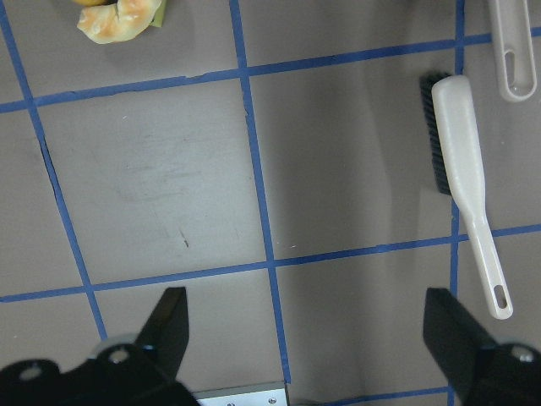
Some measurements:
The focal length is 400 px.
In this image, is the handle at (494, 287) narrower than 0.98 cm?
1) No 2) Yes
1

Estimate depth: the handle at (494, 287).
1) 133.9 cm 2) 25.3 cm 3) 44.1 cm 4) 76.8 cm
3

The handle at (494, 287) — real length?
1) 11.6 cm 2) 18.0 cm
1

